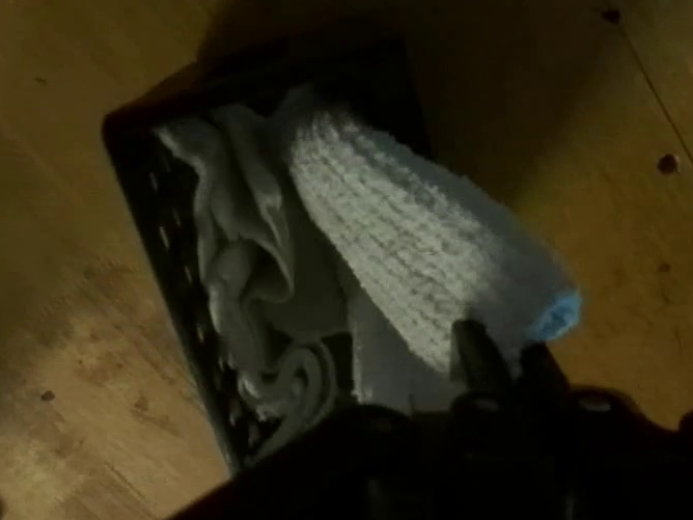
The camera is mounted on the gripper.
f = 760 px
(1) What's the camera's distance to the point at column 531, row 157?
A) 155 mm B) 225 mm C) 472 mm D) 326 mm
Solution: D
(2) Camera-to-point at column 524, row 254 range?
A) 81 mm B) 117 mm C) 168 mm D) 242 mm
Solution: C
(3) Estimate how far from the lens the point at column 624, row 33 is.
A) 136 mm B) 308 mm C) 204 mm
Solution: B
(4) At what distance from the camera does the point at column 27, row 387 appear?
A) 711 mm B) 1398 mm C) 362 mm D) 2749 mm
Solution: C
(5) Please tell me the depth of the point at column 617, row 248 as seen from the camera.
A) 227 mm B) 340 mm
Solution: B
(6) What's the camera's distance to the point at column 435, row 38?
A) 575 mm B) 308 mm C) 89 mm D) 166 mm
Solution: B
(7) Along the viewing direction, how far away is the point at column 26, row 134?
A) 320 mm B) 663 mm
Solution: A
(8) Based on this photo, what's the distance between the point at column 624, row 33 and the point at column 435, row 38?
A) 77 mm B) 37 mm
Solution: A
